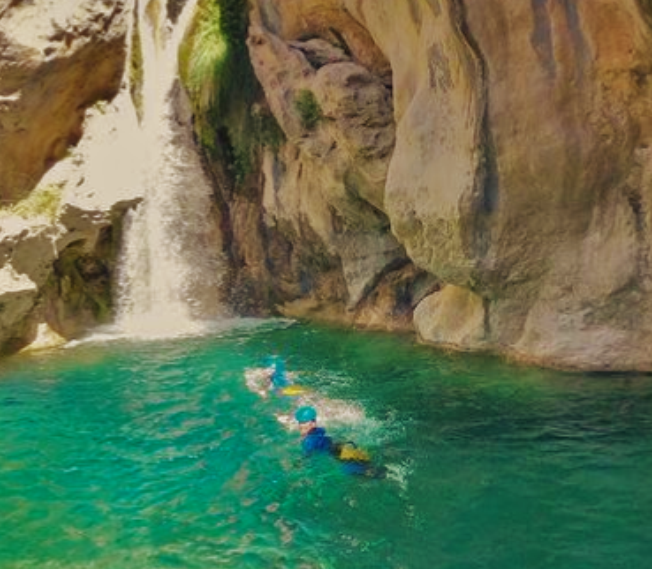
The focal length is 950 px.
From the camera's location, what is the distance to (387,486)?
7746mm

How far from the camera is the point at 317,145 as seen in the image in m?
15.2

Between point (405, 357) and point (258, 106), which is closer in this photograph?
point (405, 357)

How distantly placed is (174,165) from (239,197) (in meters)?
1.37

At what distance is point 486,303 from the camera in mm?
12550

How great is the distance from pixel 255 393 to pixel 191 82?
7.82 meters

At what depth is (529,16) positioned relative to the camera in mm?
10547

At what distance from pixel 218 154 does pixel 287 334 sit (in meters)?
4.06

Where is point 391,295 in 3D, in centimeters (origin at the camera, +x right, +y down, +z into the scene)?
(108, 19, 1560)

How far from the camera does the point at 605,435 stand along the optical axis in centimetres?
861

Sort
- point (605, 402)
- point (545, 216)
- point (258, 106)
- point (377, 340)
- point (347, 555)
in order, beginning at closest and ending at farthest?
point (347, 555)
point (605, 402)
point (545, 216)
point (377, 340)
point (258, 106)

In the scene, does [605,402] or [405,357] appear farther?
[405,357]

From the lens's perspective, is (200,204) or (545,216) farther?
(200,204)

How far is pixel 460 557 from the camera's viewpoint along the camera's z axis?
20.7ft

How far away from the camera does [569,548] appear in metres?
6.28

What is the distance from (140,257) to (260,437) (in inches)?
304

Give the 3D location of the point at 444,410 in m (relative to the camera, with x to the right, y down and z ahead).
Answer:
(1.25, 1.33, 9.92)

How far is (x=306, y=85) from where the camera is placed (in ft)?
49.8

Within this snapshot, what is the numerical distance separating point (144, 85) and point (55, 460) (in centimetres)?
899

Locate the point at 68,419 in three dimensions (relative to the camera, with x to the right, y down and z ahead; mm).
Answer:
(-2703, 1437, 10358)

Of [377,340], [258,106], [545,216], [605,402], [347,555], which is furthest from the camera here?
[258,106]

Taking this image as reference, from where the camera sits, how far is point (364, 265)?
52.0 ft

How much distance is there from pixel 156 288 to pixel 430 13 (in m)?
7.02
